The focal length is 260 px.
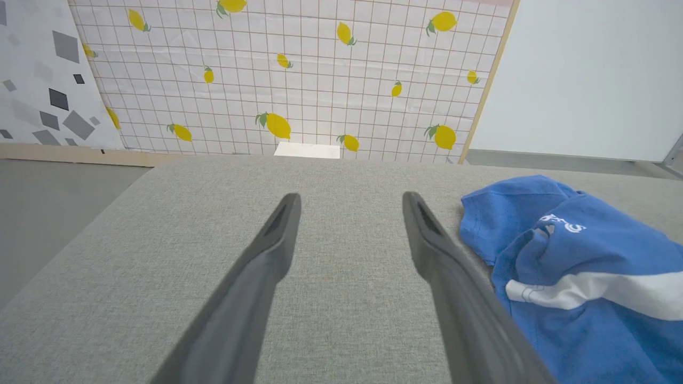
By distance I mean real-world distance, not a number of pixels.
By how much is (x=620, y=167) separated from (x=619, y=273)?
160.7 centimetres

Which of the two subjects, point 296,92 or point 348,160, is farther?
point 296,92

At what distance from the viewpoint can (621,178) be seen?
18.09 inches

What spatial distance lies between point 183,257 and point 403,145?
0.829 m

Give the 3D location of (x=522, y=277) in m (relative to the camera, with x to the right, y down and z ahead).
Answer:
(0.158, 0.083, 0.223)

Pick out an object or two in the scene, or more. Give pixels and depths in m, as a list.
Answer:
- garment (577, 272): 0.192 m

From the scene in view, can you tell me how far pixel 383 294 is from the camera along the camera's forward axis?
0.228 metres

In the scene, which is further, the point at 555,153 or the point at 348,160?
the point at 555,153

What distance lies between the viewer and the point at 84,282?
227 mm

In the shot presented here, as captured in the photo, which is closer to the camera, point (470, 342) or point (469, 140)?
point (470, 342)

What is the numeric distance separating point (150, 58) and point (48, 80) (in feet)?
1.247

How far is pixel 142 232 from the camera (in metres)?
0.283

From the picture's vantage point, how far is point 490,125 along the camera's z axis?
1.107 metres

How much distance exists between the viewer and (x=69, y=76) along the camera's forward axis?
2.617ft

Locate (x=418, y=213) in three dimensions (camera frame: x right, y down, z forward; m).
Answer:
(0.031, 0.012, 0.105)

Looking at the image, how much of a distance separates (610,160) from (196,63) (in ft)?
5.982

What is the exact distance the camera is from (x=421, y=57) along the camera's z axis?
2.600ft

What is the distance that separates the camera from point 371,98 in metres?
0.862
